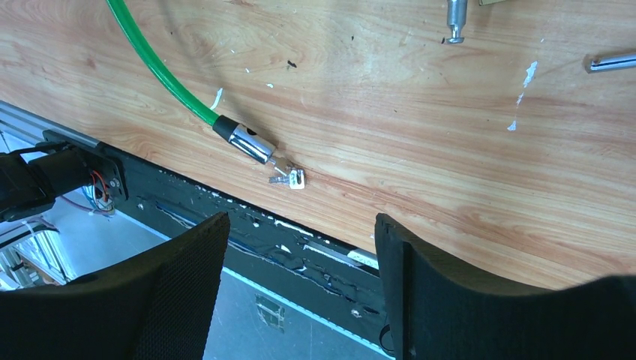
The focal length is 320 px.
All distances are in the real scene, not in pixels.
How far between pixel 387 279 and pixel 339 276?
0.233 metres

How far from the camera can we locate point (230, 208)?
38.6 centimetres

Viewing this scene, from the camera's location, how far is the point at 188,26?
0.297 m

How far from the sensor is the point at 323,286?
1.179 ft

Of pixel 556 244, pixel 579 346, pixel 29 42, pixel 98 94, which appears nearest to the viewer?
pixel 579 346

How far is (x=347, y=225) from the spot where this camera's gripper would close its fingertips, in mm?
163

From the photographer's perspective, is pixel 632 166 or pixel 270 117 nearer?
pixel 632 166

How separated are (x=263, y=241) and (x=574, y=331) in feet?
1.175

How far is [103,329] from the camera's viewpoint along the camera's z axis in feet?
0.196

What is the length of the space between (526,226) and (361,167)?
0.127 meters

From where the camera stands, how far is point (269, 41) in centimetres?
26.3

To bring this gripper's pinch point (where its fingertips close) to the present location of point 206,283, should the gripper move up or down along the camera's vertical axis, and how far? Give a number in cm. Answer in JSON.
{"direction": "down", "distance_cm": 1.8}

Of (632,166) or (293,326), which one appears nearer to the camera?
(632,166)

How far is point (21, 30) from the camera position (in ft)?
1.463

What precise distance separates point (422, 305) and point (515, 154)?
17.2 cm

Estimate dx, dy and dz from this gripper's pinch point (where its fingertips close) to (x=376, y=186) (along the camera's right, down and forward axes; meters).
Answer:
(0.057, -0.013, 0.124)

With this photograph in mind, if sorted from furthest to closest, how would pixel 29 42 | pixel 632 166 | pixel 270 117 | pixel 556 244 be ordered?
1. pixel 29 42
2. pixel 270 117
3. pixel 556 244
4. pixel 632 166

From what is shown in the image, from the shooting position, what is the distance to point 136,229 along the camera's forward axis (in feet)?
1.742

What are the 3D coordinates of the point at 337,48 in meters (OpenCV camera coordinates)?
(0.017, -0.096, 0.238)

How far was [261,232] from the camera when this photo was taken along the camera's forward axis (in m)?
0.377

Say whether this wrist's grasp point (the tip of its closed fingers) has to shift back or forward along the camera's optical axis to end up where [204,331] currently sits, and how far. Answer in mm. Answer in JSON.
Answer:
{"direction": "back", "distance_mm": 36}

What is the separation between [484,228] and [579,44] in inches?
5.14

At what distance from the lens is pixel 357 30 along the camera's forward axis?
0.225 meters

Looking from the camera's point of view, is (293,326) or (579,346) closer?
(579,346)

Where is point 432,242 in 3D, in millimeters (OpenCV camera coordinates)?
(98, 54, 269)

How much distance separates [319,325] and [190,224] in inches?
8.54

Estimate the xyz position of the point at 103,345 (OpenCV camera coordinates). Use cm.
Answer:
(-4.0, 3.2, 6.1)
